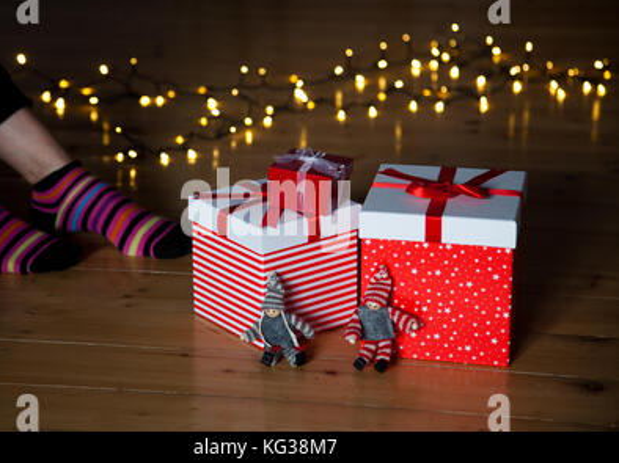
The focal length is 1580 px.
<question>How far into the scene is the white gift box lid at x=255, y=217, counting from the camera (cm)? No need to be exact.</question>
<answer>195</answer>
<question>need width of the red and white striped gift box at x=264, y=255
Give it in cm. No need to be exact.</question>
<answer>17</answer>
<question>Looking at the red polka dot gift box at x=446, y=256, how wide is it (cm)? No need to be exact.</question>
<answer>19</answer>
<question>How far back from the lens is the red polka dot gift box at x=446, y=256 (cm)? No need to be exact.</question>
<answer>188</answer>
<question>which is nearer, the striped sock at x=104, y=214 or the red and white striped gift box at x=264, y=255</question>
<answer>red and white striped gift box</answer>
